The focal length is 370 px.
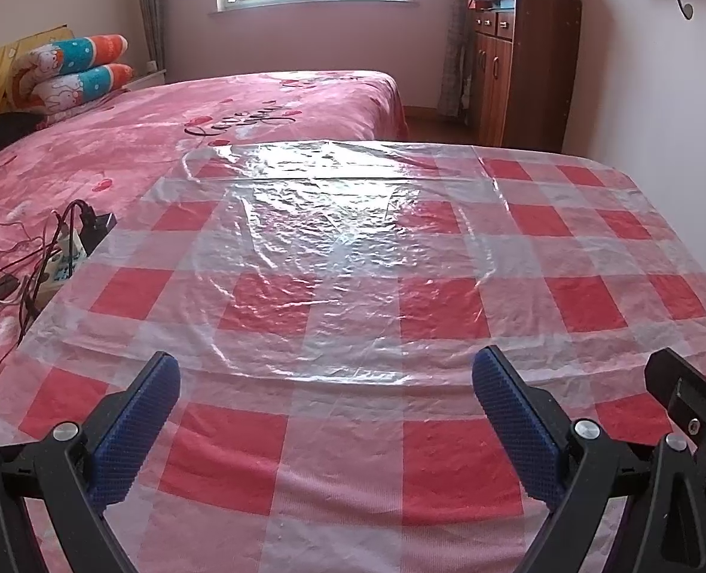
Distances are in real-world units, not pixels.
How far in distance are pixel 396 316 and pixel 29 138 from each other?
6.059 ft

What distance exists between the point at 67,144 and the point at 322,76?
1.066 meters

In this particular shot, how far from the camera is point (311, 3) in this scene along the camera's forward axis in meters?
1.984

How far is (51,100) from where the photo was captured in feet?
3.890

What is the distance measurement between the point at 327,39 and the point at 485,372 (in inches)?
106.27

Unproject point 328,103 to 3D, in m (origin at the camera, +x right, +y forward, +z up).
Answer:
(-0.064, 0.951, 0.519)

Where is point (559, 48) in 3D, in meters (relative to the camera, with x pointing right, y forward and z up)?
(0.894, 1.111, 0.953)

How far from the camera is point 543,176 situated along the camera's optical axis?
0.385m

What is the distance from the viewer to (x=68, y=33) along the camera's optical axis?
56.38 inches

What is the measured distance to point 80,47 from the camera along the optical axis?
3.977 ft

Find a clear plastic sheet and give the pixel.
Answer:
[331,230]

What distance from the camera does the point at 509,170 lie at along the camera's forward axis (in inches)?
15.51

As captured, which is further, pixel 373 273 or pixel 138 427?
pixel 373 273

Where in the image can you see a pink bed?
[152,140]

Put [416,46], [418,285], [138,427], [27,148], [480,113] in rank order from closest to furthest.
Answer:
[138,427], [418,285], [27,148], [480,113], [416,46]

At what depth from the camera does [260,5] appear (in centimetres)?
200.1

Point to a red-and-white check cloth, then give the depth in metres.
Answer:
[343,452], 0.164 metres

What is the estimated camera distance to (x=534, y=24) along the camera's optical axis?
106.7 cm

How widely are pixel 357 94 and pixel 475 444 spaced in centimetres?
110.7

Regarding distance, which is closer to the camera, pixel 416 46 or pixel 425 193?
pixel 425 193

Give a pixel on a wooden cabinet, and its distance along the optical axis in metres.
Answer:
(522, 69), 1.215 metres
